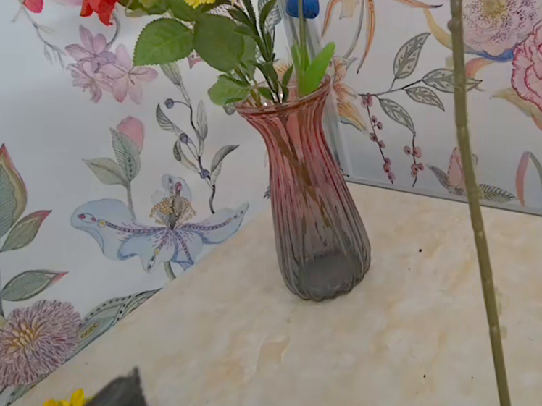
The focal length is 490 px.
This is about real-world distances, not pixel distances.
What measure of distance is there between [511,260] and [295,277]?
0.765ft

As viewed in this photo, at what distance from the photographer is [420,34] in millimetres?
625

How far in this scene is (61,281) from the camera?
2.036 ft

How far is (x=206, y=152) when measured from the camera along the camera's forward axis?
0.717m

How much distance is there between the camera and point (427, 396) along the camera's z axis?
0.406 metres

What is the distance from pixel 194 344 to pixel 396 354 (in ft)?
0.710

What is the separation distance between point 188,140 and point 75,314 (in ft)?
0.746

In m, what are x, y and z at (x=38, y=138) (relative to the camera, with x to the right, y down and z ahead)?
(-0.234, -0.069, 0.578)

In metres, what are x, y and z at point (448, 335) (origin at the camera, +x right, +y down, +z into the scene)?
(0.166, 0.115, 0.448)

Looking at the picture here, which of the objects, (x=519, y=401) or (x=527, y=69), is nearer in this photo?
(x=519, y=401)

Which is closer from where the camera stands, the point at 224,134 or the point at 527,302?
the point at 527,302

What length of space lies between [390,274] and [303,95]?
0.211 metres

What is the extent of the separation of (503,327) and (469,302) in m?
0.044

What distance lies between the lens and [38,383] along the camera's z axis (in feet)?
2.063

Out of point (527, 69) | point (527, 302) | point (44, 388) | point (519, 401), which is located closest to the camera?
point (519, 401)

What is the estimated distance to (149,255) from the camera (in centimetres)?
68.6

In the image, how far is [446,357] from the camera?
43.0 cm

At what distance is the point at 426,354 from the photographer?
44.0 centimetres

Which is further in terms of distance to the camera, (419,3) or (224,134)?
(224,134)

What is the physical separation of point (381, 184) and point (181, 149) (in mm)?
325

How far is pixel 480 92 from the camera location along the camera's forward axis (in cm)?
60.3

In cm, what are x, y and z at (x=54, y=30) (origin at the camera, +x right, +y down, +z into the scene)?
(-22.2, -17.6, 56.8)

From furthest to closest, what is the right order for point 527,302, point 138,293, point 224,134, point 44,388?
point 224,134
point 138,293
point 44,388
point 527,302
